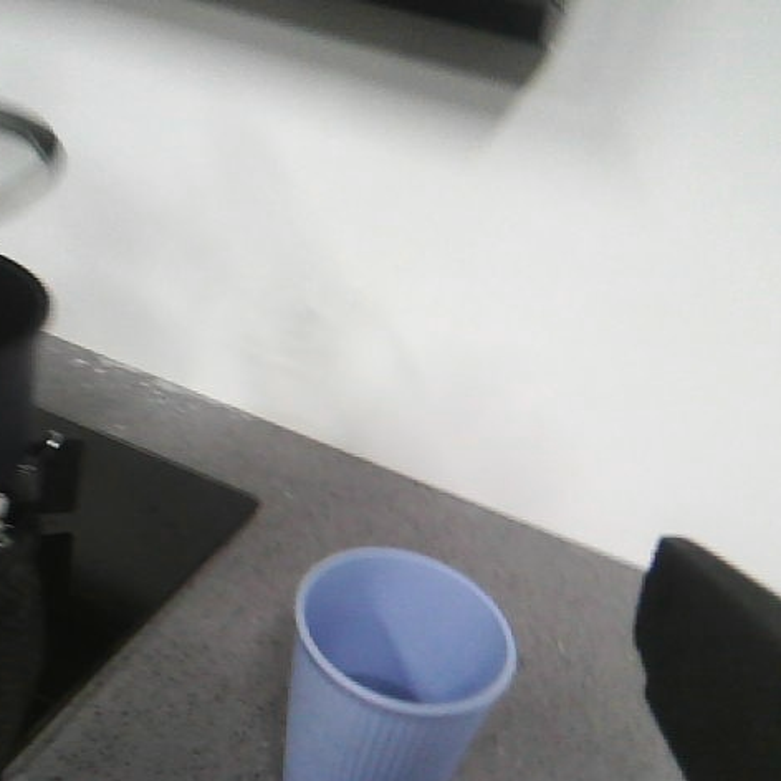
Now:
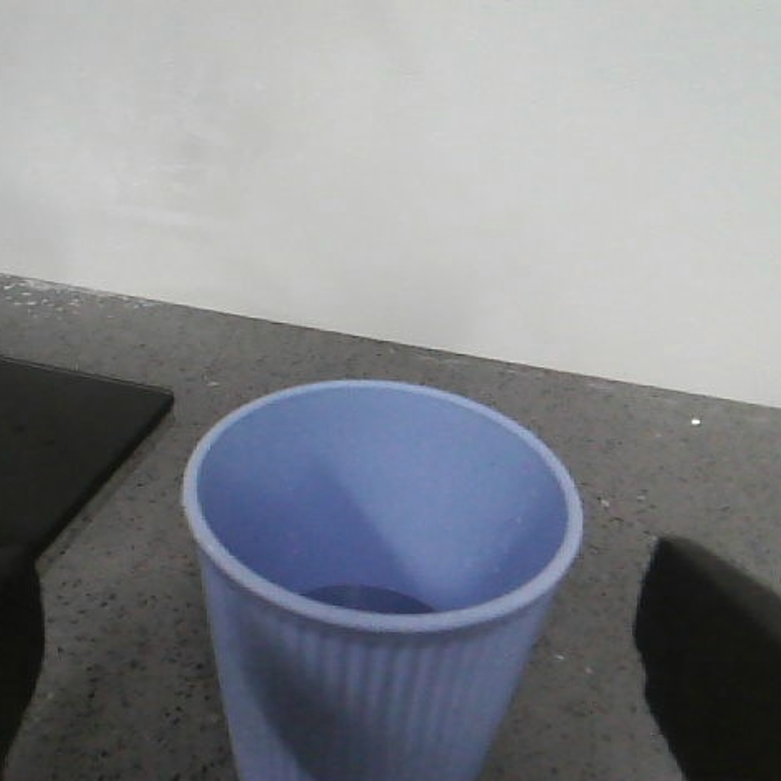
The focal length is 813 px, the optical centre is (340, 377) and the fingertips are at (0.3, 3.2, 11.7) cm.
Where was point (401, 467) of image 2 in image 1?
[418, 610]
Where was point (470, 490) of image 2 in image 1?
[456, 630]
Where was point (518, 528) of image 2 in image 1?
[479, 658]
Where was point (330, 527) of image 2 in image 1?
[369, 639]
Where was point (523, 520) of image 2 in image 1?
[482, 654]
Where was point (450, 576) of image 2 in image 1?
[435, 680]
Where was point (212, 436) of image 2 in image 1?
[317, 572]
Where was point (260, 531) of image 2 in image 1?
[326, 636]
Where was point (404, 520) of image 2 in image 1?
[412, 642]
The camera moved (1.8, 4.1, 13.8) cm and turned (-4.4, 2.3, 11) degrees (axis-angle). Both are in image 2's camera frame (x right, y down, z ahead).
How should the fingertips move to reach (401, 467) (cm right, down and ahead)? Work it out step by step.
Match in image 1: (418, 610)
Lens distortion: small
Corrected for the turn = (418, 610) rotated by (4.4, -2.3, -11) degrees = (420, 528)
Disparity in y = 528 - 467 = 61 px
Pixels from centre = 528 - 377 = 151 px
Depth = (focal length × move down - pixels from centre × move ahead) / disparity = (813 × 4.1 - 151 × 13.8) / 61 = (3333.3 - 2083.8) / 61 = 1249.5 / 61 = 20.5 cm
Right of the camera = (x - centre x) × depth / focal length = (401 - 340) × 20.5 / 813 = 1.5 cm
Down from the camera = (y - centre y) × depth / focal length = (467 - 377) × 20.5 / 813 = 2.3 cm
Offset = (right, down, depth) - fingertips = (1.5, 2.3, 20.5) - (0.3, 3.2, 11.7) = (1.2, -0.9, 8.8) cm
If I closed now, would that point be between the fingertips? no
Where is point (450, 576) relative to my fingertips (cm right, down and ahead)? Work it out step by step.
Match in image 1: (435, 680)
Lens distortion: small, but the point shifts too little to triangulate reliably
Depth by eye ≈ 21.0 cm
Right of the camera = (x - centre x) × depth / focal length = (450 - 340) × 21.0 / 813 = 2.8 cm
Down from the camera = (y - centre y) × depth / focal length = (576 - 377) × 21.0 / 813 = 5.1 cm
Offset = (right, down, depth) - fingertips = (2.8, 5.1, 21.0) - (0.3, 3.2, 11.7) = (2.5, 1.9, 9.3) cm
If I closed now, would that point be between the fingertips? no
